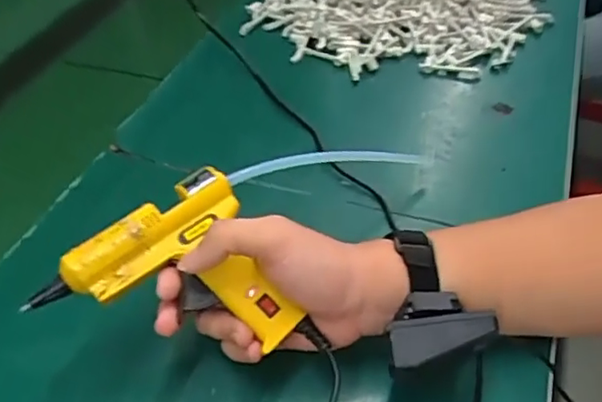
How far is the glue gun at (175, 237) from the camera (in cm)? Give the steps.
Opposite edges: (24, 309), (230, 181)
Real span ≈ 16.0 cm
Apparent span = √((230 - 24)² + (309 - 181)²) = 243 px
Focal length ≈ 590 px
Depth = focal length · real span / apparent span = 590 · 16.0 / 243 = 38.8 cm
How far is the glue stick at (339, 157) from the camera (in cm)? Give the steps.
Opposite edges: (227, 178), (424, 156)
Real span ≈ 16.3 cm
Apparent span = √((424 - 227)² + (178 - 156)²) = 198 px
Depth = focal length · real span / apparent span = 590 · 16.3 / 198 = 48.6 cm
